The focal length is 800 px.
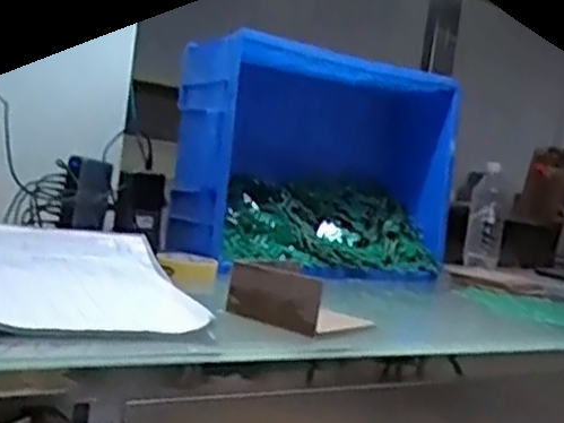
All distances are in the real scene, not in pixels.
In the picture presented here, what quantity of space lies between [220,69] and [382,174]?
432 millimetres

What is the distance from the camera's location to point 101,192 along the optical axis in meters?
1.17

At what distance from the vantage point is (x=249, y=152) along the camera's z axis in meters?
1.25

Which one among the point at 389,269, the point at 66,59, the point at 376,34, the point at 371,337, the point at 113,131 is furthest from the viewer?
the point at 376,34

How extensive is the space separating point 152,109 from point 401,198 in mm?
476

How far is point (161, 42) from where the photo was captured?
52.51 inches

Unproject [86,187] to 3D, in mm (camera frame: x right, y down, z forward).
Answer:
(-288, -36, 1163)

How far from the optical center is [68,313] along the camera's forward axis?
0.88 m

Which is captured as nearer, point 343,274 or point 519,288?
point 343,274

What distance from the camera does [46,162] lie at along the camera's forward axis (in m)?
1.07

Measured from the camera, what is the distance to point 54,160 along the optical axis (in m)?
1.08

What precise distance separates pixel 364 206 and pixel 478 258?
0.38 m

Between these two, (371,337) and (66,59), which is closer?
(371,337)

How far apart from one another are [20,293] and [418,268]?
2.340 feet

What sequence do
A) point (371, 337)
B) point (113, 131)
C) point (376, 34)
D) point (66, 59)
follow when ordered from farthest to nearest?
1. point (376, 34)
2. point (113, 131)
3. point (66, 59)
4. point (371, 337)

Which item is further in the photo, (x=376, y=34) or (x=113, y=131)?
(x=376, y=34)

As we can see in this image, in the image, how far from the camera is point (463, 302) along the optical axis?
4.206ft

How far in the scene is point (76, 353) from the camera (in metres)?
0.64

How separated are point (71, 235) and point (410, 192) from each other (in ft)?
2.20

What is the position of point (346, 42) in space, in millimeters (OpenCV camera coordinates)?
(120, -314, 1491)

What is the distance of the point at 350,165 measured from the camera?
1408 mm

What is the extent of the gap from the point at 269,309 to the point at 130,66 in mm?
548

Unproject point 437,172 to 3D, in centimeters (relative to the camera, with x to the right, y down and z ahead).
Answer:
(26.7, -6.7, 138.1)
